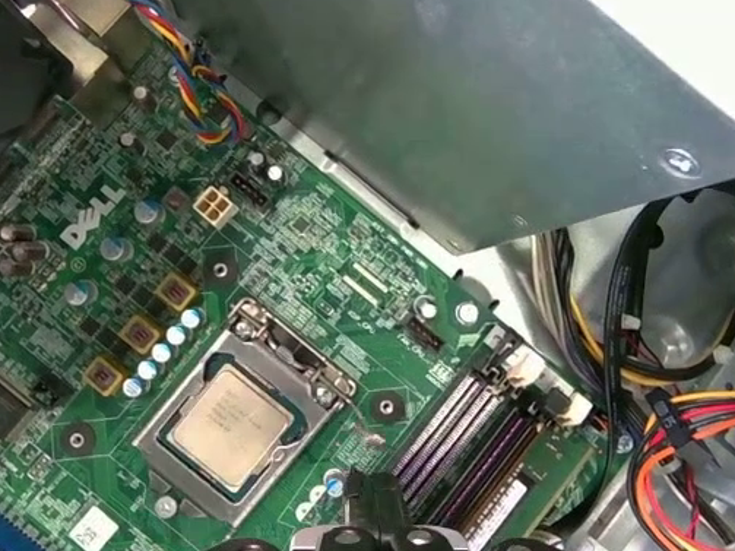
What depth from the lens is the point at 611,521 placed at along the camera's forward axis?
22.0cm

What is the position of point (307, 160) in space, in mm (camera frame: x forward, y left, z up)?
(208, 22, 42)

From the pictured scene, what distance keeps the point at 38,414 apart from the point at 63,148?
93 millimetres

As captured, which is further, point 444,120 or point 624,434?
point 624,434

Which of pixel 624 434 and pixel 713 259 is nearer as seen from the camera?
pixel 624 434

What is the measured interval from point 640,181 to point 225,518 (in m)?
0.168

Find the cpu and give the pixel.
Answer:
[231, 421]

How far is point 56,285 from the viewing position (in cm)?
19.5

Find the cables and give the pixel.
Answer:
(709, 423)

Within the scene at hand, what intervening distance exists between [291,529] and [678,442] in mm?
127

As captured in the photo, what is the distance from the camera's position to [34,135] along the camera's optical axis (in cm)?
19.6

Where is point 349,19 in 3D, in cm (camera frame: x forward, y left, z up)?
(11.4, 0.4, 5.1)

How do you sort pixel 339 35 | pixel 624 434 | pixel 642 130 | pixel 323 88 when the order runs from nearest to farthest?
pixel 642 130
pixel 339 35
pixel 323 88
pixel 624 434

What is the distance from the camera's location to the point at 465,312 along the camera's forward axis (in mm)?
209

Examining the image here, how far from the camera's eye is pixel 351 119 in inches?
6.55

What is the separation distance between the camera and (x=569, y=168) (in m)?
0.106

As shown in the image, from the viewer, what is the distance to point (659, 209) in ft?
0.747

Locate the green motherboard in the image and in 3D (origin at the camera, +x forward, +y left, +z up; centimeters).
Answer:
(47, 274), at (19.5, 11.1, 0.0)

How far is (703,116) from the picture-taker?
2.84 inches

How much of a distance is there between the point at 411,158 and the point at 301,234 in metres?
0.060
